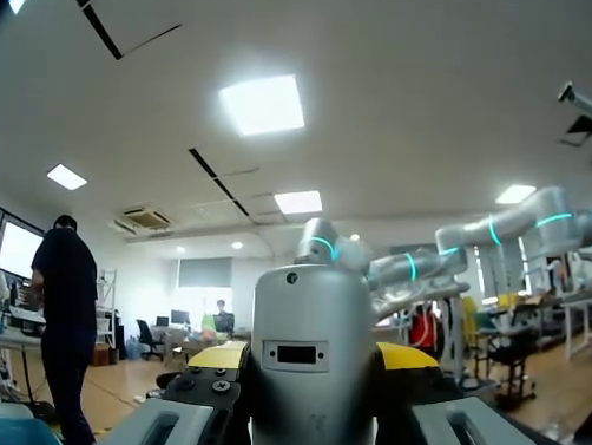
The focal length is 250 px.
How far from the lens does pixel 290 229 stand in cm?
432.3

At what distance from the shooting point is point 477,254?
15.381 feet

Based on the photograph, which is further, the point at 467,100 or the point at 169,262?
the point at 169,262

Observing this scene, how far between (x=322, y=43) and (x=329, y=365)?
1.819m

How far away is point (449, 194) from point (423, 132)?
1.598m

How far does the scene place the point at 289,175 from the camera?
2.938m

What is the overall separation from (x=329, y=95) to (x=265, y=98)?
1.669ft

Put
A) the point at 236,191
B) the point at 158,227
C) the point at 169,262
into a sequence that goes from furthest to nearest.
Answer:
the point at 169,262 > the point at 158,227 > the point at 236,191

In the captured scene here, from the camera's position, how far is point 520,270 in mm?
3455

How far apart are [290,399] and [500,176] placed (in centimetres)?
400.3

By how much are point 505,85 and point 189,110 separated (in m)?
2.775

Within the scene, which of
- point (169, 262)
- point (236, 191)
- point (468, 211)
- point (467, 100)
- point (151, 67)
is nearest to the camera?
point (151, 67)

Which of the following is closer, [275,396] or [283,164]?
[275,396]

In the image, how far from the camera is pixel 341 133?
2.265 m

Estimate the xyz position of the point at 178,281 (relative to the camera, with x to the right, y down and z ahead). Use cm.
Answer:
(-272.5, 130.9, 519.6)

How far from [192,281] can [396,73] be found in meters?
5.338

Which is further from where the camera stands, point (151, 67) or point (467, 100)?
point (467, 100)

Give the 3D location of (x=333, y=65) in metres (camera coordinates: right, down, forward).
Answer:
(0.244, -1.151, 1.550)

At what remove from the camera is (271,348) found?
8.2 cm

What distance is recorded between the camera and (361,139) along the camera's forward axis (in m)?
2.337

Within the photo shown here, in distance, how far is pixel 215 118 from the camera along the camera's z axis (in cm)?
200.3

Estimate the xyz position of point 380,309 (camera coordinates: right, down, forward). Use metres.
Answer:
(0.572, 0.597, 1.567)

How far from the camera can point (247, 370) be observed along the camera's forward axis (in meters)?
0.084
